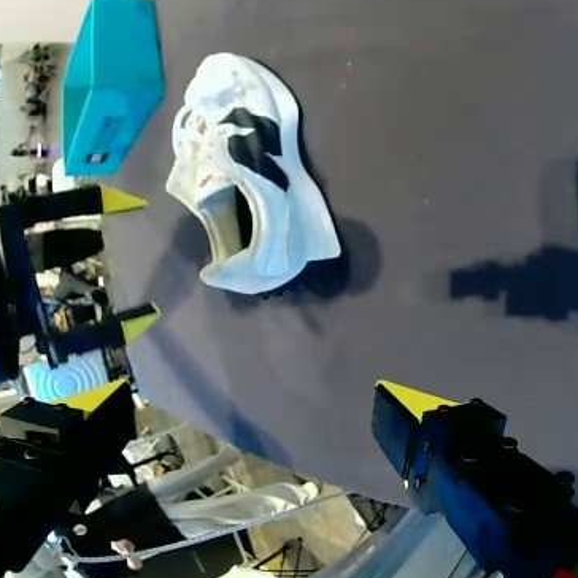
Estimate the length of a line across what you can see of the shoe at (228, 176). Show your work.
True span ~ 13.2 cm
Edge pixels: (172, 194), (301, 155)
Span in the image = sqrt((301 - 172)**2 + (194 - 155)**2) = 135 px
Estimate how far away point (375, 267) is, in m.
0.282
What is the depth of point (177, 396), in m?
0.711
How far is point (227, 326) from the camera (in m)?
0.484
